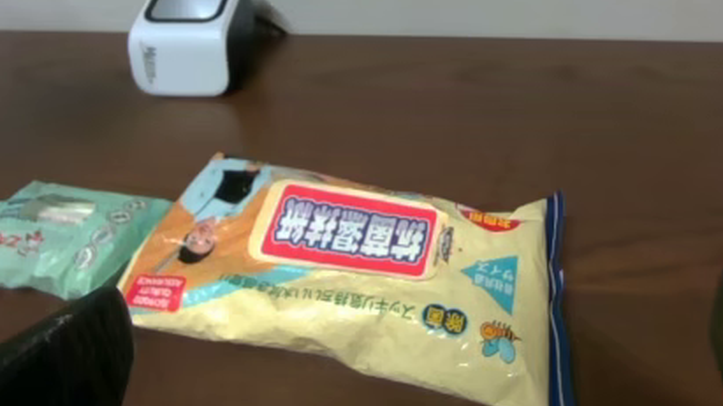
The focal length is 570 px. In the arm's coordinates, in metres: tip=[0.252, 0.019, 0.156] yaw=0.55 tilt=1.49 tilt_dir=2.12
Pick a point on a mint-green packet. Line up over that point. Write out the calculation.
Mint-green packet: pixel (57, 238)
Spot straight below the gripper: below the picture
Offset right in the picture ~ -0.190 m
Offset up in the picture ~ 0.170 m
Picture right, in the arm's axes = (cos(yaw), sin(yaw)) = (cos(0.55), sin(0.55)) = (0.853, 0.523)
Picture up, in the arm's axes = (-sin(yaw), cos(yaw)) = (-0.523, 0.853)
Move = offset right * picture right + offset up * picture up = -0.190 * (0.853, 0.523) + 0.170 * (-0.523, 0.853) = (-0.251, 0.046) m
New position = tip + move = (0.252, 0.019) + (-0.251, 0.046) = (0.001, 0.065) m
Distance to move = sqrt((-0.251)**2 + 0.046**2) = 0.255 m
Lined up before the move (within 0.02 m)? 0.255 >= 0.02, so no
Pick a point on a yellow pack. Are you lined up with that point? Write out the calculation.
Yellow pack: pixel (296, 259)
Spot straight below the gripper: below the picture
Offset right in the picture ~ -0.054 m
Offset up in the picture ~ 0.139 m
Picture right, in the arm's axes = (cos(yaw), sin(yaw)) = (cos(0.55), sin(0.55)) = (0.853, 0.523)
Picture up, in the arm's axes = (-sin(yaw), cos(yaw)) = (-0.523, 0.853)
Move = offset right * picture right + offset up * picture up = -0.054 * (0.853, 0.523) + 0.139 * (-0.523, 0.853) = (-0.119, 0.090) m
New position = tip + move = (0.252, 0.019) + (-0.119, 0.090) = (0.133, 0.109) m
Distance to move = sqrt((-0.119)**2 + 0.090**2) = 0.149 m
Lined up (within 0.02 m)? 0.149 >= 0.02, so no
